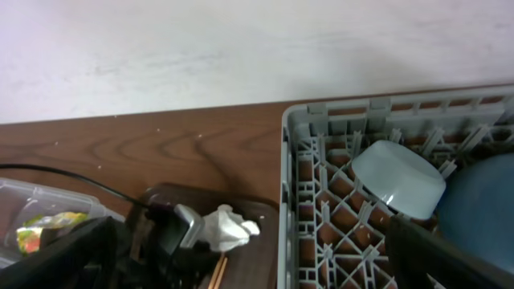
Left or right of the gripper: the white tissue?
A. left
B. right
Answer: A
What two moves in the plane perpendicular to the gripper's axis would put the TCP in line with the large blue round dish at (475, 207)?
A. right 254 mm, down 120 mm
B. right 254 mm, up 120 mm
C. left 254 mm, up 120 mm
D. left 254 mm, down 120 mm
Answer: A
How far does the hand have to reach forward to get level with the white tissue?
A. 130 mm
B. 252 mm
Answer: B
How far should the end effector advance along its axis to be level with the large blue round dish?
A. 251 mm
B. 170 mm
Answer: B
